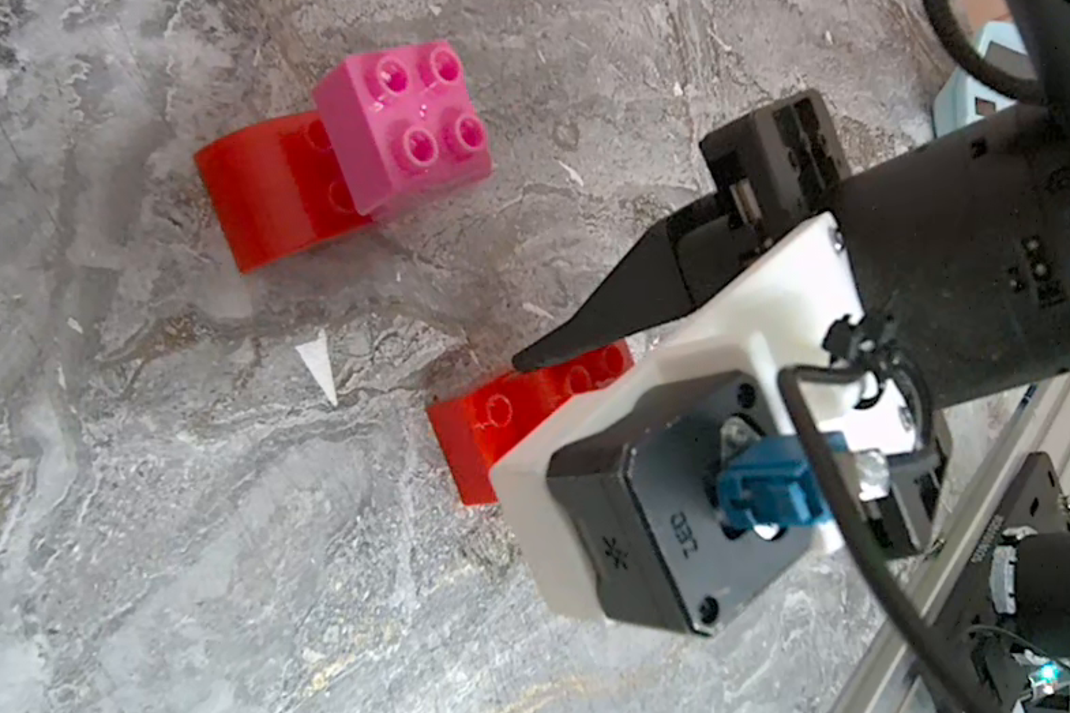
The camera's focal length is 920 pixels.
The pink brick near column 405, row 126: how wide, in m? Roughly is fine. -> 0.04 m
Range to the pink brick near column 405, row 126, in m? Roughly is fine. -> 0.22 m
How far does the camera sit from the curved red brick near column 266, row 203, in m? Roughly is fine. -> 0.23 m
